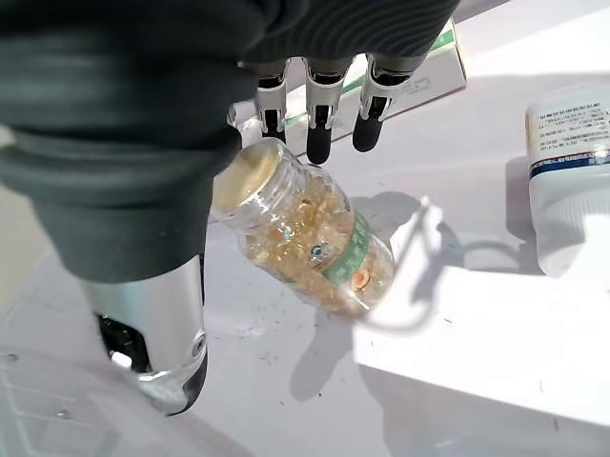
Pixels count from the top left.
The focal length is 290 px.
Straight-line distance, the spot at pixel <142, 192> to the spot at pixel <304, 208>?
A: 12 cm
B: 8 cm
B
how about the spot at pixel <304, 208>, is it farther than 27 cm from the camera
A: No
B: Yes
A
Report the depth value at the spot at pixel <293, 242>.
A: 27 cm
B: 18 cm
C: 12 cm
D: 8 cm
C
How much further from the camera does the spot at pixel <298, 230> appear to be than the spot at pixel <142, 192>?
A: 7 cm
B: 12 cm
A
Does the spot at pixel <358, 297> appear deeper in the image than the spot at pixel <263, 255>?
A: Yes
B: No
A
